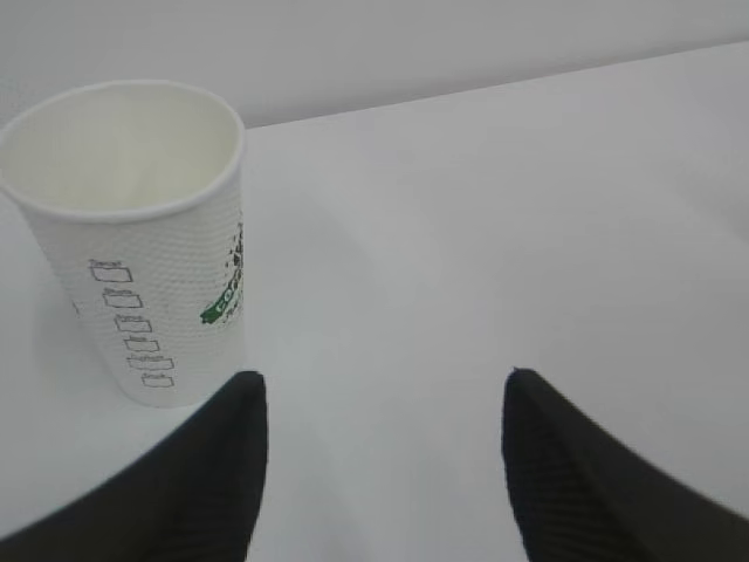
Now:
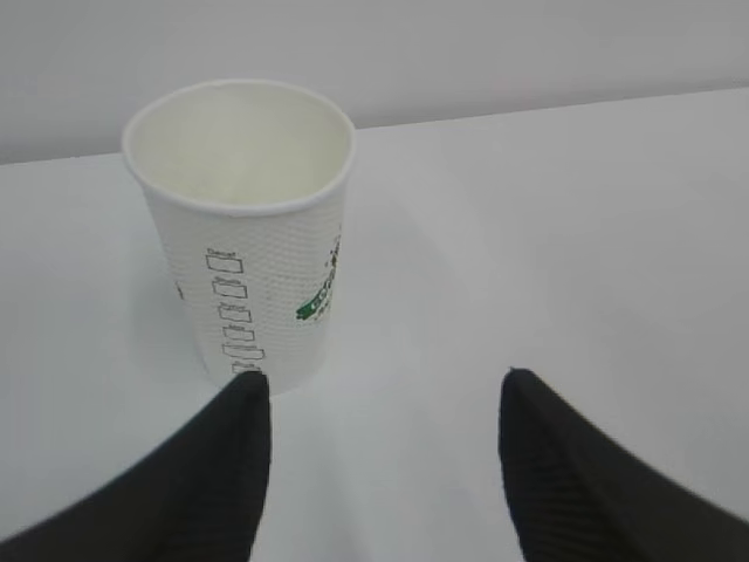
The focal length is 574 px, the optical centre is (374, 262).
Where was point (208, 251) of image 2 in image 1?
[91, 262]
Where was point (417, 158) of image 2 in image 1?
[329, 150]
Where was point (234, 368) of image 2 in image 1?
[145, 380]
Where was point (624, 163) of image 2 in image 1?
[529, 140]
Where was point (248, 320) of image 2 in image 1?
[149, 330]
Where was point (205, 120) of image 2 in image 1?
[84, 125]
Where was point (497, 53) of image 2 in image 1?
[400, 40]
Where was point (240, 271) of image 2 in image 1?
[129, 279]
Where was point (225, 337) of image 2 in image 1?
[128, 350]
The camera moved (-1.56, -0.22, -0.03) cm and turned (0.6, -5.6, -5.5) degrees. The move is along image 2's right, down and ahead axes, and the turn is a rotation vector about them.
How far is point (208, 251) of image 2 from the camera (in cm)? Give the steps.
Match in image 1: (91, 262)
Lens distortion: small
Corrected for the turn = (91, 262) rotated by (-0.6, 5.6, 5.5) degrees = (159, 245)
Disparity in x = 159 − 208 = -49 px
Pixels from centre = 159 − 374 = -215 px
Depth = (focal length × move right − pixels from centre × move ahead) ÷ disparity = (574 × (-1.56) − (-215) × (-0.03)) ÷ (-49) = (-895.44 − 6.45) ÷ (-49) = -901.89 ÷ (-49) = 18.4 cm
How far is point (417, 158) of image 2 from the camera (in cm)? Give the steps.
Match in image 1: (329, 150)
Lens distortion: small
Corrected for the turn = (329, 150) rotated by (-0.6, 5.6, 5.5) degrees = (396, 155)
Disparity in x = 396 − 417 = -21 px
Pixels from centre = 396 − 374 = 22 px
Depth = (focal length × move right − pixels from centre × move ahead) ÷ disparity = (574 × (-1.56) − 22 × (-0.03)) ÷ (-21) = (-895.44 − (-0.66)) ÷ (-21) = -894.78 ÷ (-21) = 42.6 cm
